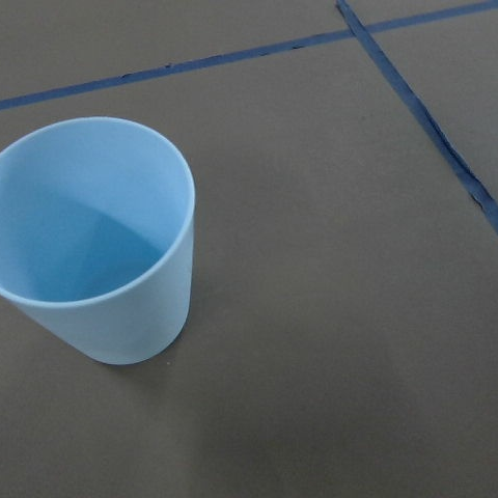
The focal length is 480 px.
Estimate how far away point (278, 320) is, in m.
0.22
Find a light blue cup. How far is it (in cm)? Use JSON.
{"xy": [76, 230], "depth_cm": 20.5}
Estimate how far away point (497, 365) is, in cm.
20.1
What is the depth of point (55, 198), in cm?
19.2
